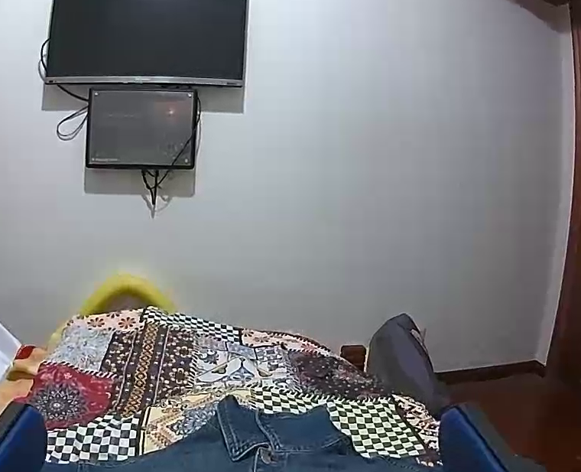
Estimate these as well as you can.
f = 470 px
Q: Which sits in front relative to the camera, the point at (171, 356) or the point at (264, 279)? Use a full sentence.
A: Between the point at (171, 356) and the point at (264, 279), the one more in the foreground is the point at (171, 356).
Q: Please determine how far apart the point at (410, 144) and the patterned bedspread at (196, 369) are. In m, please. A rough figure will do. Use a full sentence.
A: The straight-line distance between the point at (410, 144) and the patterned bedspread at (196, 369) is 1.4 m.
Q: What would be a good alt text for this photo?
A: A denim garment lies on a bed in a room with a television mounted on a pale wall.
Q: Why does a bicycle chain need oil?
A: Oil reduces friction between the chain's moving parts and helps protect it from rust.
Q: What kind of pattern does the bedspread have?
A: It has a patchwork of different prints, including checks and flowers.
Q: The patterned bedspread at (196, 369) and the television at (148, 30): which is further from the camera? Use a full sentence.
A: When the patterned bedspread at (196, 369) and the television at (148, 30) are compared by camera distance, the farther is the television.
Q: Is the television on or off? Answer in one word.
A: Off
